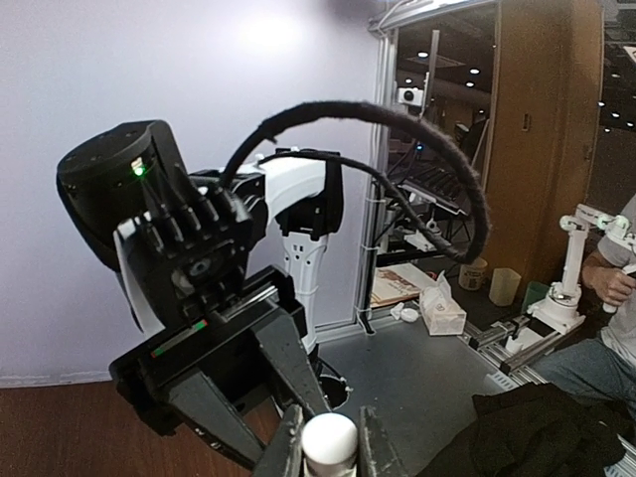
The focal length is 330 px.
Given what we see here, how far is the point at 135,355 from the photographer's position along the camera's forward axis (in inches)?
4.97

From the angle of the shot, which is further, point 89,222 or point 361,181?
point 361,181

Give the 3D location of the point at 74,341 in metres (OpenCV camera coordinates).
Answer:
(-0.546, 0.200, 0.561)

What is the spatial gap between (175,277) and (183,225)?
0.02m

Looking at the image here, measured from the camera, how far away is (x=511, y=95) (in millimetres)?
2275

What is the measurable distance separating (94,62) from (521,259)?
2880mm

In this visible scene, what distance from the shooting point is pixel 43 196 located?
0.46 m

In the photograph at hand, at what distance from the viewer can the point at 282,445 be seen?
7.0cm

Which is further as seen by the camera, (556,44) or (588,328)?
(556,44)

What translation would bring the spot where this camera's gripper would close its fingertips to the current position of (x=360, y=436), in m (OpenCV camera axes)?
(0.007, -0.006, -0.019)

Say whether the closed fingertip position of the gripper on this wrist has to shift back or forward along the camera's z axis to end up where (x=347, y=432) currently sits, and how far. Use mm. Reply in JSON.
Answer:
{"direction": "back", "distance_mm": 17}

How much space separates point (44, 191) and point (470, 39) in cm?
427.6

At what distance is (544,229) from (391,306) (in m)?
2.05

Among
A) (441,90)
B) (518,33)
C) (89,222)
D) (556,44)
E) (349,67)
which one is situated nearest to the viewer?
(89,222)

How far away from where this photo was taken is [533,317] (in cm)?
85.4

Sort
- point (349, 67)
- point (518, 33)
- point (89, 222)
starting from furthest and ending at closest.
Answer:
point (518, 33) → point (349, 67) → point (89, 222)

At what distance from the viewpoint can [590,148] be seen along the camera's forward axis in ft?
7.15

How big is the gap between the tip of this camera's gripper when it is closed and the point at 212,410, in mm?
51

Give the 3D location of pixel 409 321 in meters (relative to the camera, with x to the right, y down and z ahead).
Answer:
(0.225, 0.198, 0.874)

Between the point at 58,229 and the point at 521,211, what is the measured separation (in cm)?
286.3

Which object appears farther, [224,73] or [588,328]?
[588,328]

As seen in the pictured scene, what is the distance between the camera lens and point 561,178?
2.16m

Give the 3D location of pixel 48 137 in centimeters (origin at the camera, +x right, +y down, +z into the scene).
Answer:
(-50.2, -20.0, 43.4)

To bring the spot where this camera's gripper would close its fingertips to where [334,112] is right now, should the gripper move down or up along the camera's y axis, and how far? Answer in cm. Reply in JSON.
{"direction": "up", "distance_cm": 9.7}

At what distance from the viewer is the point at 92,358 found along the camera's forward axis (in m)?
0.59

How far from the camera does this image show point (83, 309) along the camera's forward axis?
55.6cm

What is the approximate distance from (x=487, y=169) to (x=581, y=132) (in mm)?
944
